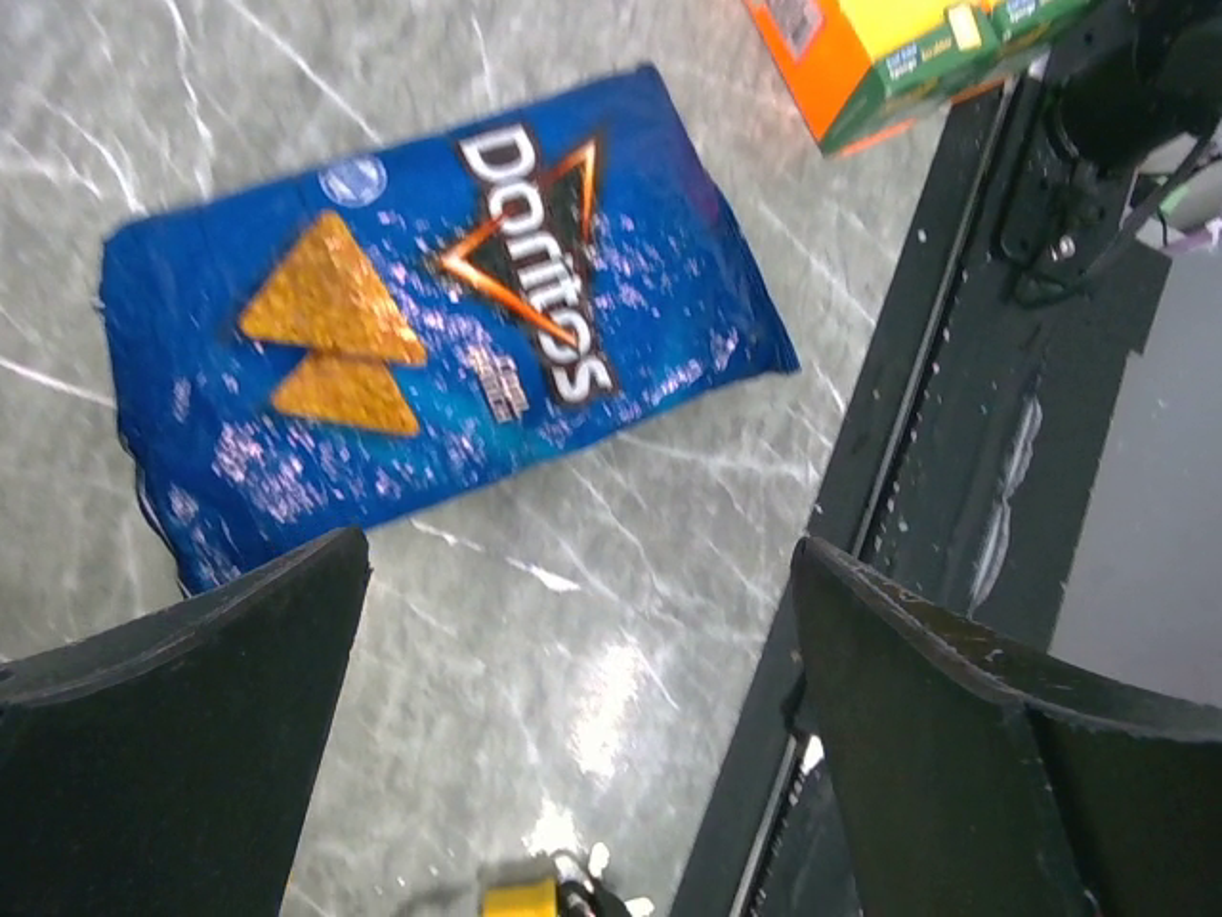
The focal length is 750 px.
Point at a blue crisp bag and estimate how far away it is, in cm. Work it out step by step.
Pixel: (358, 339)
Endpoints: (118, 425), (723, 200)
Apparent span = √((723 − 118)² + (425 − 200)²) = 645 px
Physical span ≈ 29.6 cm
Distance from the camera = focal length × physical span ÷ apparent span = 750 × 29.6 ÷ 645 = 34.4 cm
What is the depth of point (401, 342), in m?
0.337
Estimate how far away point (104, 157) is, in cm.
35.3
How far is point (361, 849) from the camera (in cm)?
34.8
